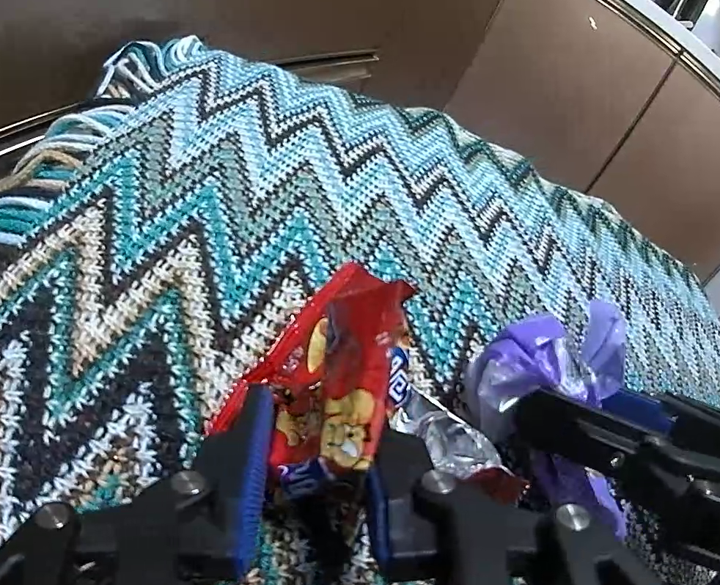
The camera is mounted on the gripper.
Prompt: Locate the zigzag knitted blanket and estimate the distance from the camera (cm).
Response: 248,167, 19.8 cm

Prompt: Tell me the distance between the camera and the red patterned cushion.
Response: No red patterned cushion in view

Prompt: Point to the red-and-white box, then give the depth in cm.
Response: No red-and-white box in this image

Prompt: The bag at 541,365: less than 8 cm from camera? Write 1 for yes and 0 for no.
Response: 0

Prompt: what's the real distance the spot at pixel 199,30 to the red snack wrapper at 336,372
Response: About 31.4 cm

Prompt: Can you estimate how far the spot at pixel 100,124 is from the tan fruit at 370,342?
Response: No tan fruit in view

